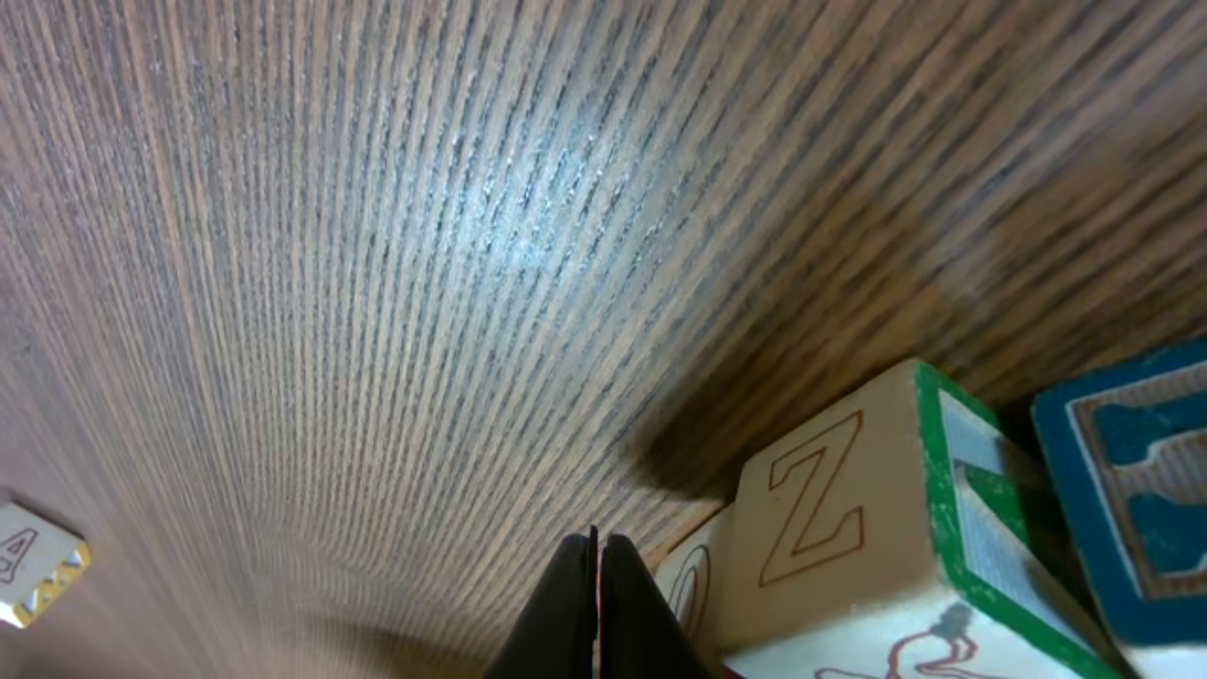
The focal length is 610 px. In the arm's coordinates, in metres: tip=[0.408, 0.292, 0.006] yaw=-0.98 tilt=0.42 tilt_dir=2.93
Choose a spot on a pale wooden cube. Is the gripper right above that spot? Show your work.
Pale wooden cube: at (44, 553)
Where the gripper would land: (621, 492)
Gap right in the picture ~ -0.219 m
Gap up in the picture ~ -0.122 m
Picture right, in the arm's axes = (cos(yaw), sin(yaw)) = (cos(-0.98), sin(-0.98)) = (0.557, -0.830)
Picture up, in the arm's axes = (-sin(yaw), cos(yaw)) = (0.830, 0.557)
Move = gap right * picture right + gap up * picture up = -0.219 * (0.557, -0.830) + (-0.122) * (0.830, 0.557) = (-0.223, 0.114) m
Target = tip + move = (0.408, 0.292) + (-0.223, 0.114) = (0.185, 0.406) m
Distance to move = sqrt((-0.223)**2 + 0.114**2) = 0.250 m
Lined up (within 0.02 m)? 0.250 >= 0.02, so no
